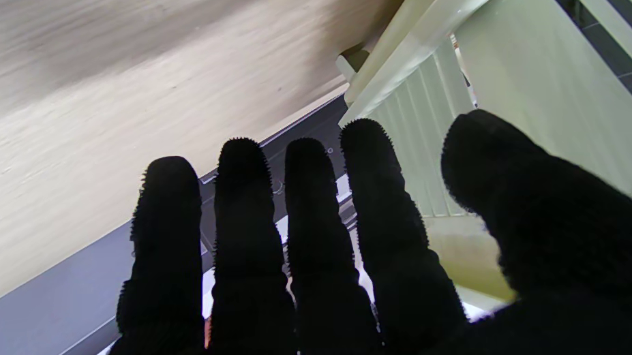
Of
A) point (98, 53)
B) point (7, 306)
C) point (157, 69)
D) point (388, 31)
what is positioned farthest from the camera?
point (7, 306)

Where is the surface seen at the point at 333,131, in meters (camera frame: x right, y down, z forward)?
(0.026, -0.072, 0.566)

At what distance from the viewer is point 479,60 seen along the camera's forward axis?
17.7 centimetres

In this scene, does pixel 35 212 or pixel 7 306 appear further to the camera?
pixel 7 306

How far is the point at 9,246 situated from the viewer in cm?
30.2

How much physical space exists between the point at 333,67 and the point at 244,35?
192mm

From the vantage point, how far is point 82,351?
1.840 feet

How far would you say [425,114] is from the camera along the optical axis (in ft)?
0.78

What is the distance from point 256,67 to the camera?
0.27 meters

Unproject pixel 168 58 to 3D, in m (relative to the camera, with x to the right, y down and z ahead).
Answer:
(-0.074, -0.060, 0.183)

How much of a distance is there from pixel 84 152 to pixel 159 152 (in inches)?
3.20

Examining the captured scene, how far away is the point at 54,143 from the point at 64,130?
11mm

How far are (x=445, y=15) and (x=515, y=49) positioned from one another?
3.6 cm

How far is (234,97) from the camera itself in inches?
11.46

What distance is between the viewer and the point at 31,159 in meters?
0.19

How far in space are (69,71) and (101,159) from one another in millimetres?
114

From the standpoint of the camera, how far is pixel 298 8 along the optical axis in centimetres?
21.8

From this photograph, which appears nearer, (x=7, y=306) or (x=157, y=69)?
(x=157, y=69)

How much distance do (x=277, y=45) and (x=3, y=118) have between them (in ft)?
0.52

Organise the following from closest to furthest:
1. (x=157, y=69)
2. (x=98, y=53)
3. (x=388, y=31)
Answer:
1. (x=98, y=53)
2. (x=157, y=69)
3. (x=388, y=31)

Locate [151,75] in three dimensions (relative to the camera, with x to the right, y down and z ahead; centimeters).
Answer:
(-8.4, -5.2, 18.7)

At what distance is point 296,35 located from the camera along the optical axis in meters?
0.25

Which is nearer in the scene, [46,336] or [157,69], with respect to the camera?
[157,69]
